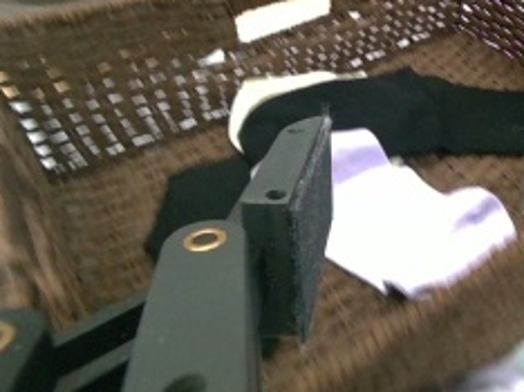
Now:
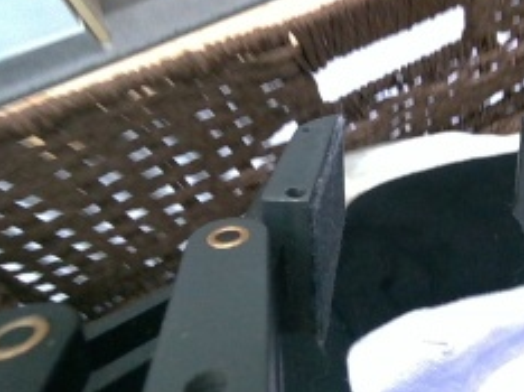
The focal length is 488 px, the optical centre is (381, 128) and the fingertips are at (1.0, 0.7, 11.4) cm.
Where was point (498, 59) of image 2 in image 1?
[350, 28]
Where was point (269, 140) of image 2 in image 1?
[204, 59]
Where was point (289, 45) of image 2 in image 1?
out of view
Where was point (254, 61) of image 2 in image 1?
[199, 1]
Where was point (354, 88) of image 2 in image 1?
[261, 35]
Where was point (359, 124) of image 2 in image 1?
[261, 57]
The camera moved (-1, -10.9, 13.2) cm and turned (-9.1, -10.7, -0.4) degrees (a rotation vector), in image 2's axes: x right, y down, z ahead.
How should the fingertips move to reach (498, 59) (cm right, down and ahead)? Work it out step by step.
Same point in image 1: (350, 28)
Lens distortion: small
Without the rotation = (350, 28) rotated by (9.1, 10.7, 0.4) degrees = (443, -57)
Shift in y = -57 − 59 = -116 px
Pixels from centre = -57 − 128 = -185 px
Depth = (focal length × move down − pixels from centre × move ahead) ÷ shift = (488 × (-10.9) − (-185) × 13.2) ÷ (-116) = (-5319.2 − (-2442)) ÷ (-116) = -2877.2 ÷ (-116) = 24.8 cm
Right of the camera = (x − centre x) × depth ÷ focal length = (498 − 381) × 24.8 ÷ 488 = 5.9 cm
Down from the camera = (y − centre y) × depth ÷ focal length = (59 − 128) × 24.8 ÷ 488 = -3.5 cm
Offset = (right, down, depth) − fingertips = (5.9, -3.5, 24.8) − (1.0, 0.7, 11.4) = (4.9, -4.2, 13.4) cm
Would closing now pinch that exact spot? no
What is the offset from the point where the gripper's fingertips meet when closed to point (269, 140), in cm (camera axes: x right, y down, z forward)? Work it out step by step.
Same point in image 1: (204, 59)
Lens distortion: small
Without the rotation = (204, 59) rotated by (9.1, 10.7, 0.4) degrees = (298, -18)
Shift in y = -18 − 140 = -158 px
Pixels from centre = -18 − 128 = -146 px
Depth = (focal length × move down − pixels from centre × move ahead) ÷ shift = (488 × (-10.9) − (-146) × 13.2) ÷ (-158) = (-5319.2 − (-1927.2)) ÷ (-158) = -3392 ÷ (-158) = 21.5 cm
Right of the camera = (x − centre x) × depth ÷ focal length = (269 − 381) × 21.5 ÷ 488 = -4.9 cm
Down from the camera = (y − centre y) × depth ÷ focal length = (140 − 128) × 21.5 ÷ 488 = 0.5 cm
Offset = (right, down, depth) − fingertips = (-4.9, 0.5, 21.5) − (1.0, 0.7, 11.4) = (-5.9, -0.2, 10.1) cm
Would closing now pinch that exact spot? no
